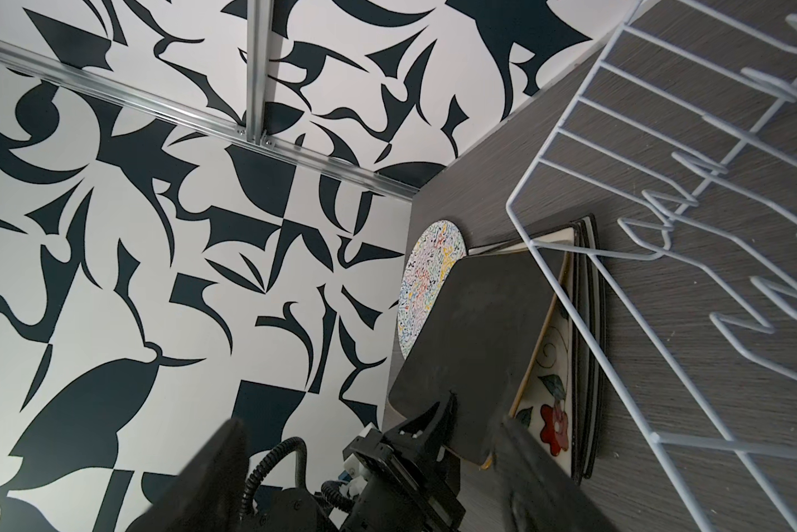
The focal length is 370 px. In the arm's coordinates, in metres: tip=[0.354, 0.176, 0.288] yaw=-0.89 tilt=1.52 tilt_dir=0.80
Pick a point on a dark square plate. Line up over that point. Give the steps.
Dark square plate: pixel (469, 325)
Going straight down, the gripper lands at: (367, 437)
Offset right in the image ≈ -0.175 m, ignoring height (the point only appears right of the landing spot because of the viewpoint)
Offset up in the image ≈ 0.240 m
Image right, in the arm's axes = (cos(yaw), sin(yaw)) = (cos(-0.89), sin(-0.89)) = (0.629, -0.777)
Image up, in the arm's axes = (-sin(yaw), cos(yaw)) = (0.777, 0.629)
Move = offset right × image right + offset up × image up = -0.175 × (0.629, -0.777) + 0.240 × (0.777, 0.629) = (0.076, 0.287) m
Goal = tip + move = (0.354, 0.176) + (0.076, 0.287) = (0.430, 0.463) m
Length of the move = √(0.076² + 0.287²) = 0.297 m
Lined up to begin with (within 0.02 m)? 0.297 ≥ 0.02, so no
